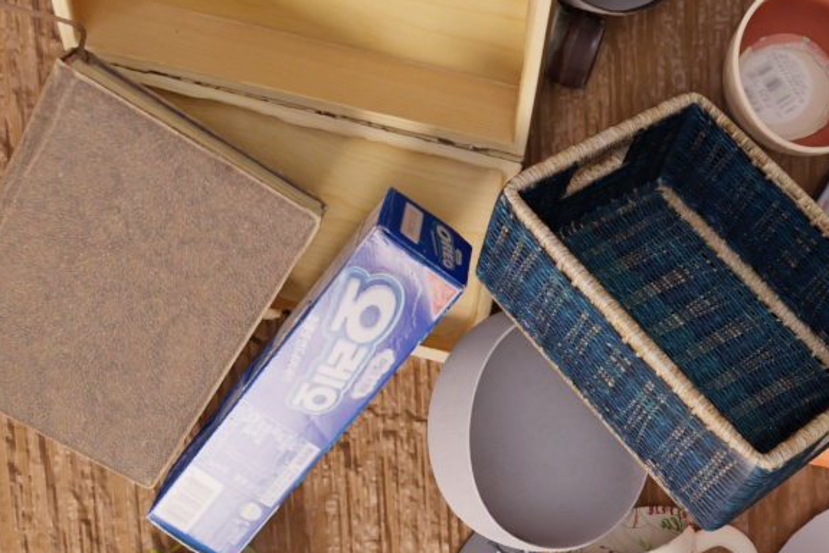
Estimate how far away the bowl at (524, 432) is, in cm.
71.8
